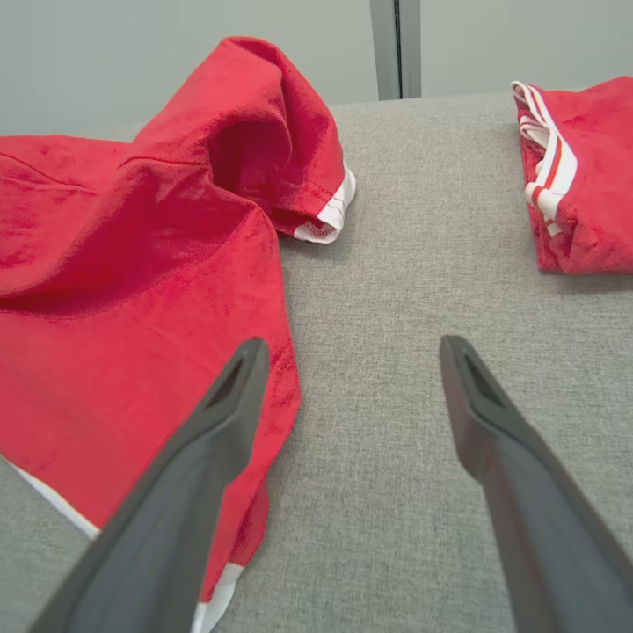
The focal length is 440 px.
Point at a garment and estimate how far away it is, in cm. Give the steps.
Location: (62, 293)
Edges: (5, 456), (319, 99)
Span in pixels = √((319 - 5)² + (456 - 99)²) = 475 px
True span ≈ 23.1 cm
Depth = focal length × true span / span in pixels = 440 × 23.1 / 475 = 21.4 cm
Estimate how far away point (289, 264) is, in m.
0.246
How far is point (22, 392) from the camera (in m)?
0.203
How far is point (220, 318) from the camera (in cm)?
20.5
